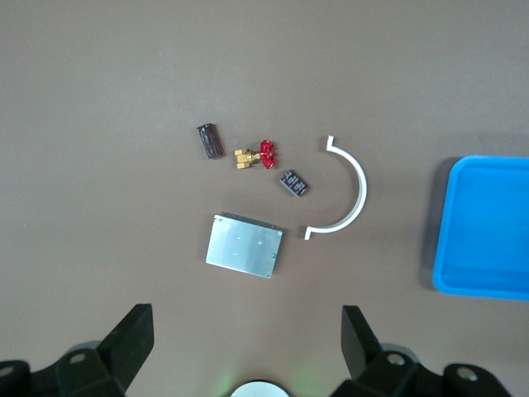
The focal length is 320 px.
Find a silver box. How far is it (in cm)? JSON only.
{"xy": [245, 246], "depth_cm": 60.7}
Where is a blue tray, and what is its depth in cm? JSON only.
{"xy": [464, 248], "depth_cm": 61.5}
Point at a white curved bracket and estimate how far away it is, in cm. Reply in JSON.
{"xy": [363, 189], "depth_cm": 58.5}
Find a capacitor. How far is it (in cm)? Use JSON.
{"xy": [210, 140], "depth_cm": 58.7}
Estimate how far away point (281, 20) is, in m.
0.559
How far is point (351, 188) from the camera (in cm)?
61.0
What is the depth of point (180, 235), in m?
0.652
